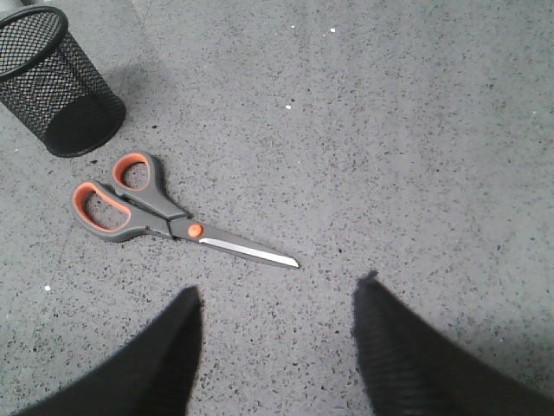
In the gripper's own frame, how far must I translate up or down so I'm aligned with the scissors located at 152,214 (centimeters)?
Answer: down by 5.2
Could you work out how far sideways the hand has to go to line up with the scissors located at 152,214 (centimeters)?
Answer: left by 9.3
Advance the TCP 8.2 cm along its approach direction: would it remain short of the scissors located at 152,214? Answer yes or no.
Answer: yes
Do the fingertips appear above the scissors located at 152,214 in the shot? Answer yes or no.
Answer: no
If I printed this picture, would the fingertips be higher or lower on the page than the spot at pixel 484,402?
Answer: higher
